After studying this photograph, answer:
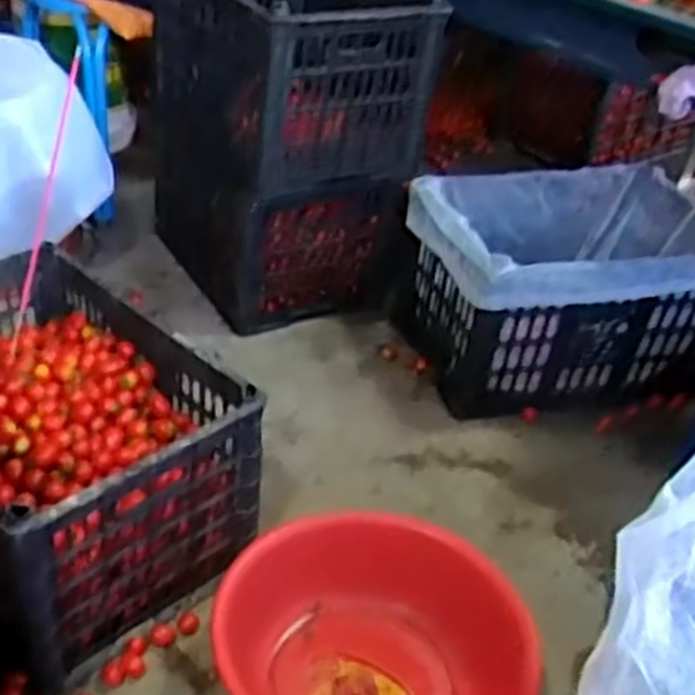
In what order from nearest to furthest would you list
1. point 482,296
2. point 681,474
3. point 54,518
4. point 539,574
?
1. point 681,474
2. point 54,518
3. point 539,574
4. point 482,296

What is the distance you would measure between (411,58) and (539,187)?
347 millimetres

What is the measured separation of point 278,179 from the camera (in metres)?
1.446

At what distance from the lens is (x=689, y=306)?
4.843 feet

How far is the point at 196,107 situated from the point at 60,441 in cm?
84.3

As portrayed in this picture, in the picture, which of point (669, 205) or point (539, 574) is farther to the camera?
point (669, 205)

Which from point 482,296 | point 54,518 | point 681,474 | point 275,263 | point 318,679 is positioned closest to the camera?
point 681,474

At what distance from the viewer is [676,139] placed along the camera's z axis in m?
2.351

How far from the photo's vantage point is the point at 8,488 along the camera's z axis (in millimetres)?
988

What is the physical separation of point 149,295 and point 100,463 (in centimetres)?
72.2

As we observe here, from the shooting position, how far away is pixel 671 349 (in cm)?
157.0

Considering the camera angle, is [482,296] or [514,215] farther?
[514,215]

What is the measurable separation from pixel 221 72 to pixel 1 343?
713 mm

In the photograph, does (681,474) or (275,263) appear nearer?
(681,474)

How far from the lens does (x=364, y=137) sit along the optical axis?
152.2 cm

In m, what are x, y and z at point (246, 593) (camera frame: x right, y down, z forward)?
(-0.115, 0.281, 0.968)

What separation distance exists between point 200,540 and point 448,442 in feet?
1.839

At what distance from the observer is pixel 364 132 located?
4.980 ft

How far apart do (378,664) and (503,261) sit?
0.617 meters

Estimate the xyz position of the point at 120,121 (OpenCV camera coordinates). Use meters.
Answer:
(-0.570, -0.560, 2.190)

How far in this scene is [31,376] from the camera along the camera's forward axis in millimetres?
1082

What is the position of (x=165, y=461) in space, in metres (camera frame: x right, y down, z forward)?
(-0.201, 0.125, 0.938)

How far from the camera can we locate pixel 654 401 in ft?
5.418
